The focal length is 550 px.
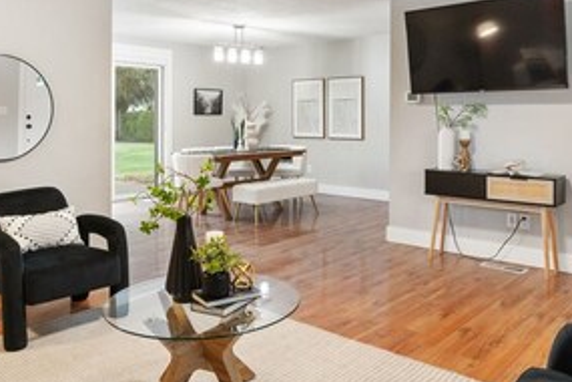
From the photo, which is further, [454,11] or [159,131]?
[159,131]

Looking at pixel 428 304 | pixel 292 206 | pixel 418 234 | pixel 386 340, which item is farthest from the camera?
pixel 292 206

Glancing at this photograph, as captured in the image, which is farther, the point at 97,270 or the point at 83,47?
the point at 83,47

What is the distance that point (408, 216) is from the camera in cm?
547

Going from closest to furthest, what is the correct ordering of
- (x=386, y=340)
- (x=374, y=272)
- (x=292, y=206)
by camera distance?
1. (x=386, y=340)
2. (x=374, y=272)
3. (x=292, y=206)

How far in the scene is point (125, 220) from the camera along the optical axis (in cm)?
679

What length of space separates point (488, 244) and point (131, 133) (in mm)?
5334

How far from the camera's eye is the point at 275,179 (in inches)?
284

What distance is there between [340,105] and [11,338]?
624 centimetres

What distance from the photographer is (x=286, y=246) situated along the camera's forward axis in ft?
17.7

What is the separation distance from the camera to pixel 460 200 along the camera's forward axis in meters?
4.78

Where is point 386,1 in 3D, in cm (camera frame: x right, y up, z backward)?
(100, 191, -538)

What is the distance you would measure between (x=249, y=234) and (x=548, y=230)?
2867 mm

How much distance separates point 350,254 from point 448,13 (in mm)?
2271

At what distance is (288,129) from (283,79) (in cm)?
83

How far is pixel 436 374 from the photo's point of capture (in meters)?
2.79

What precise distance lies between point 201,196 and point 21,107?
209cm

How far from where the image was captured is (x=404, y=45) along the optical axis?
17.4ft

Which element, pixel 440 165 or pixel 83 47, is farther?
pixel 440 165

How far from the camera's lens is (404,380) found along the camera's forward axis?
2729mm

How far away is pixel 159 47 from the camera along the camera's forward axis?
323 inches

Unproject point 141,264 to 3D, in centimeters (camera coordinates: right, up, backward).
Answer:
(-119, -58, -461)

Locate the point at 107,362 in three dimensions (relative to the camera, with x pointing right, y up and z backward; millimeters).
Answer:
(-894, -833, -2850)
